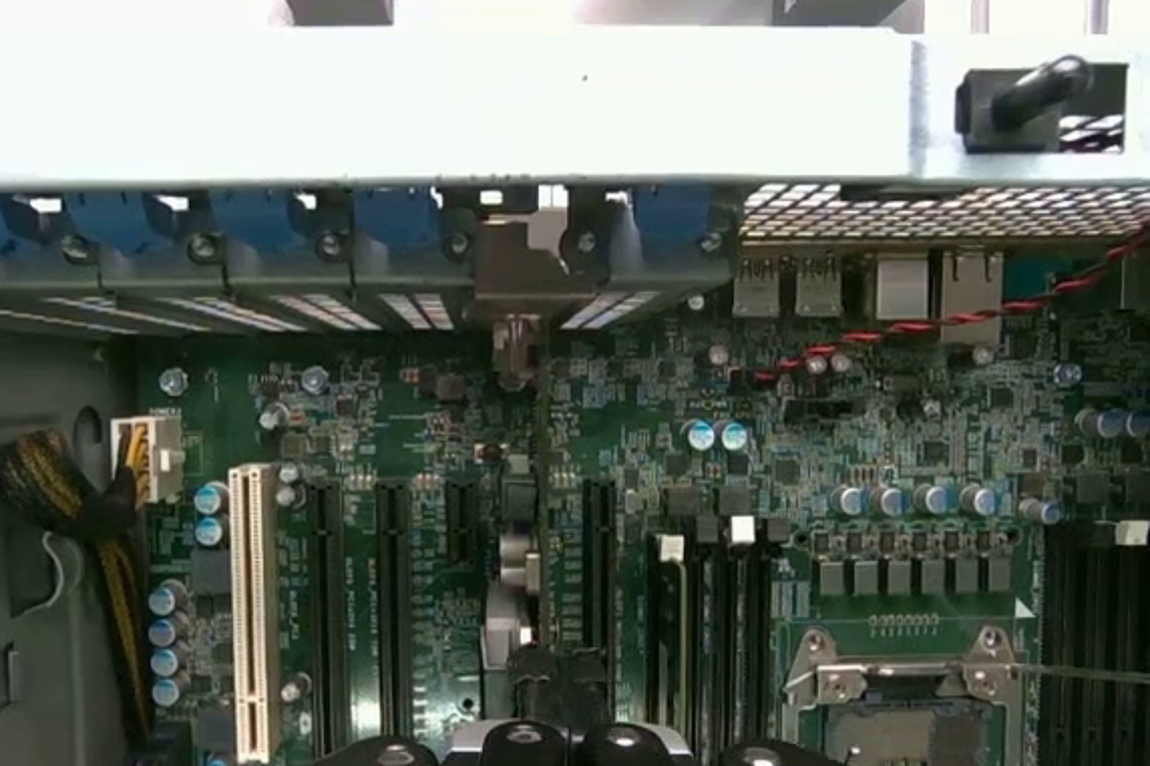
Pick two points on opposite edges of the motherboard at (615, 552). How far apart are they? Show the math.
Actual size: about 28.0 cm
Opposite edges: (147, 537), (1072, 567)
Size in the image = sqrt((1072 - 147)^2 + (567 - 537)^2) = 925 px
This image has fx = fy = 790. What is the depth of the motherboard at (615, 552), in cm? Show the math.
Depth = focal length * actual size / size in the image = 790 * 28.0 / 925 = 23.9 cm
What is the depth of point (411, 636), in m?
0.236
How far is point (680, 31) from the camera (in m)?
0.085
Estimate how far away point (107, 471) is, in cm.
22.4
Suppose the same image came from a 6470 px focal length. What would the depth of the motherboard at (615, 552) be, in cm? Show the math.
Depth = focal length * actual size / size in the image = 6470 * 28.0 / 925 = 195.8 cm
